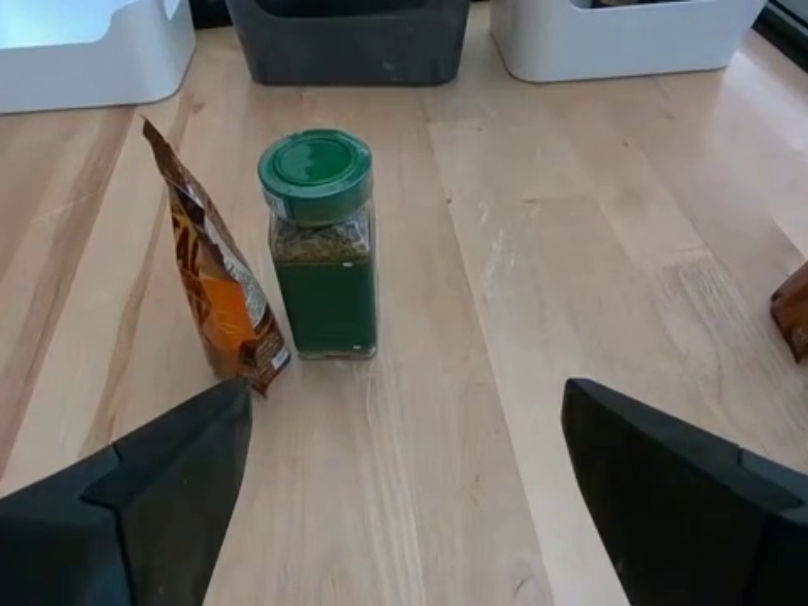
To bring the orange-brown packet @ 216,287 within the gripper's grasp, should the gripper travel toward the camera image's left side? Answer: yes
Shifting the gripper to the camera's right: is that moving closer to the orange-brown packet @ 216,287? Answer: no
